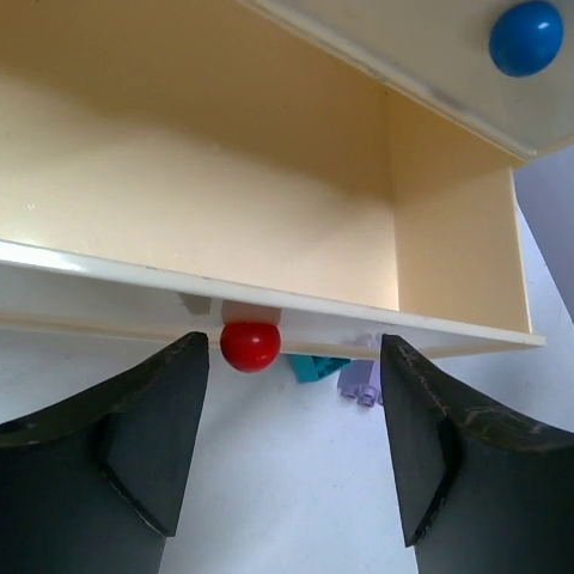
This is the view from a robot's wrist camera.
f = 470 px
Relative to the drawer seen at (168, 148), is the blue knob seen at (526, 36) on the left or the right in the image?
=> right
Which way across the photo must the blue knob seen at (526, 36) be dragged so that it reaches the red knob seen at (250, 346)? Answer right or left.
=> left
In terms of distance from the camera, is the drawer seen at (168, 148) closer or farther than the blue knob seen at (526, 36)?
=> farther
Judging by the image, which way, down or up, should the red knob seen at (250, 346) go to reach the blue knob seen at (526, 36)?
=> up
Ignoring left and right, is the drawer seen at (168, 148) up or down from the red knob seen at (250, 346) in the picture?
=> up
